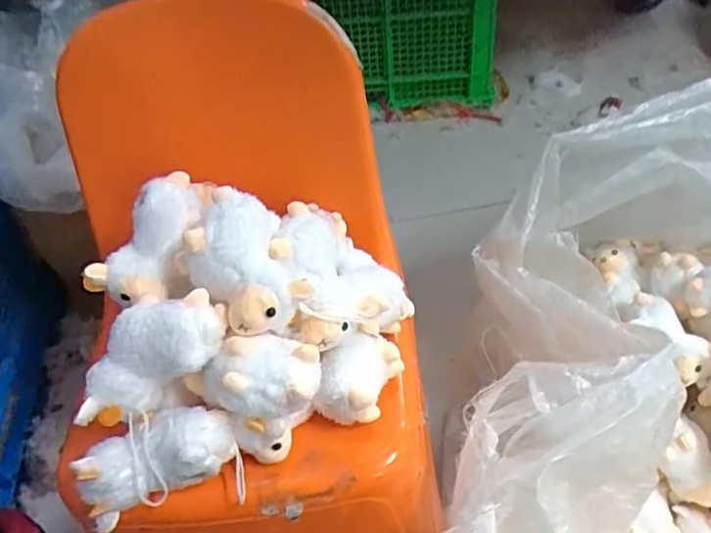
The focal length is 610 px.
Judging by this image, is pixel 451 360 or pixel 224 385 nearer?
pixel 224 385

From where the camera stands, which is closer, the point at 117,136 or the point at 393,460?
the point at 393,460

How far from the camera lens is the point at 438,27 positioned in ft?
4.28

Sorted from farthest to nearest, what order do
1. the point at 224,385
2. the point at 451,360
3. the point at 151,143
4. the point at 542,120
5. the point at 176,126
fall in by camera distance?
the point at 542,120
the point at 451,360
the point at 151,143
the point at 176,126
the point at 224,385

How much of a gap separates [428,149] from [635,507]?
859 mm

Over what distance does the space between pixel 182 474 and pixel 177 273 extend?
156mm

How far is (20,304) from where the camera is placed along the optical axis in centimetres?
101.0

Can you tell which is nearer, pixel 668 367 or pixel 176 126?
pixel 668 367

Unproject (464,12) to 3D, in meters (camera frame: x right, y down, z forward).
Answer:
(0.233, -0.542, 1.294)

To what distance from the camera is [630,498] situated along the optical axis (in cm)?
62.2

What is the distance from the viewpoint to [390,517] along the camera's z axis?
533mm

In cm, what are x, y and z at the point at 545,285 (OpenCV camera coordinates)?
(22.4, 2.3, 71.8)

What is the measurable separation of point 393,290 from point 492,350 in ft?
1.01

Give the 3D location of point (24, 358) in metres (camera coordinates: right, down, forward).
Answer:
(-0.536, 0.148, 0.984)

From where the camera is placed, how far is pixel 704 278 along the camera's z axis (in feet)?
2.44

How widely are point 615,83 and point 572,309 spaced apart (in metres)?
0.94

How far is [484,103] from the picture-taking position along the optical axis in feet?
4.71

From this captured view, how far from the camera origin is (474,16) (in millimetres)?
1299

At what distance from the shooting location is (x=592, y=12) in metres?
1.41

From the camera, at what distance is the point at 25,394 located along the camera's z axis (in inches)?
38.35

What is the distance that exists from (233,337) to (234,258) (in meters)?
0.06

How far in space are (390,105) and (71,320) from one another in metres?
0.84

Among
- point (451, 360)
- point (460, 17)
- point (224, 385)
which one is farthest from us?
point (460, 17)
